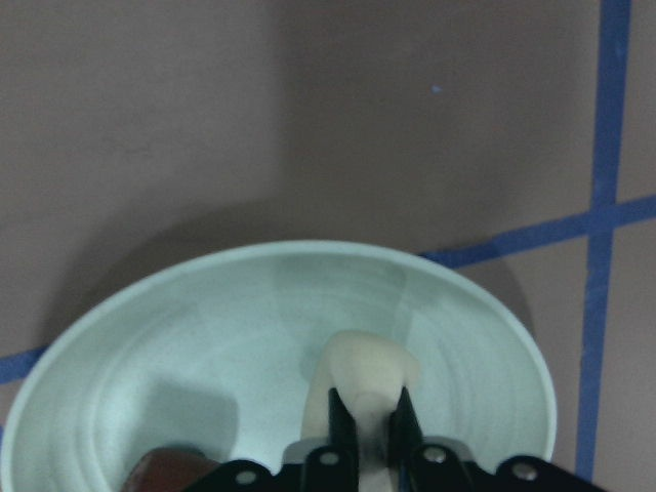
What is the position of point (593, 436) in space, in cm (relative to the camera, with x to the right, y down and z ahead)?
(12.5, 9.1, 22.6)

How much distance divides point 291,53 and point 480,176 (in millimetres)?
73

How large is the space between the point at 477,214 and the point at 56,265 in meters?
0.141

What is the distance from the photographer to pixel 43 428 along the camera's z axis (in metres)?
0.159

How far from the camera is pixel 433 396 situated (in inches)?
7.73

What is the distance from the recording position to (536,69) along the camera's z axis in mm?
147

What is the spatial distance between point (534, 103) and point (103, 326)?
0.495ft

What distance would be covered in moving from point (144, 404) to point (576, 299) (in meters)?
0.172

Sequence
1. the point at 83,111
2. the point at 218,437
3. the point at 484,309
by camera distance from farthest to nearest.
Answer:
1. the point at 218,437
2. the point at 484,309
3. the point at 83,111

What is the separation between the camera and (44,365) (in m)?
0.137

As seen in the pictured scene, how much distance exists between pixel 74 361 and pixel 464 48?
6.03 inches

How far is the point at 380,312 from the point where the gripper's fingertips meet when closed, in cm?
3.7

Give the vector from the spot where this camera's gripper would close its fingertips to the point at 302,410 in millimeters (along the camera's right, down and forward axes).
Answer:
(-24, 8, 30)

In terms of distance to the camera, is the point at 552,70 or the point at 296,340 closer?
the point at 552,70

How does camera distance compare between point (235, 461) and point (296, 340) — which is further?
point (296, 340)

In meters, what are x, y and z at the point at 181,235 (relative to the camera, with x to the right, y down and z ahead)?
(-0.049, -0.003, 0.154)

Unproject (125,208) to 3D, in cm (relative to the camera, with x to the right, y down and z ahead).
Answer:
(-6.5, -1.1, 14.8)

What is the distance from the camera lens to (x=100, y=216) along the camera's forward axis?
0.486 ft

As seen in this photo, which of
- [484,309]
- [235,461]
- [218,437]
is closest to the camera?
[235,461]

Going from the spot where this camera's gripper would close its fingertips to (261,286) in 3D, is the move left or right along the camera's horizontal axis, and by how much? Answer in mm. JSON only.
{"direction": "left", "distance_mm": 36}

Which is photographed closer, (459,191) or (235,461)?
(235,461)

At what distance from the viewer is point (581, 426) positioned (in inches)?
8.73

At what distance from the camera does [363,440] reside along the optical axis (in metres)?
0.137

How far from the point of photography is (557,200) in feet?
0.551

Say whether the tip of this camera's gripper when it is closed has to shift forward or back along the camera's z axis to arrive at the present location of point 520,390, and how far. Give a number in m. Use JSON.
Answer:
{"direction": "forward", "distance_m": 0.021}

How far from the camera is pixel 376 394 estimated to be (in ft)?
0.479

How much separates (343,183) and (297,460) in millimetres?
83
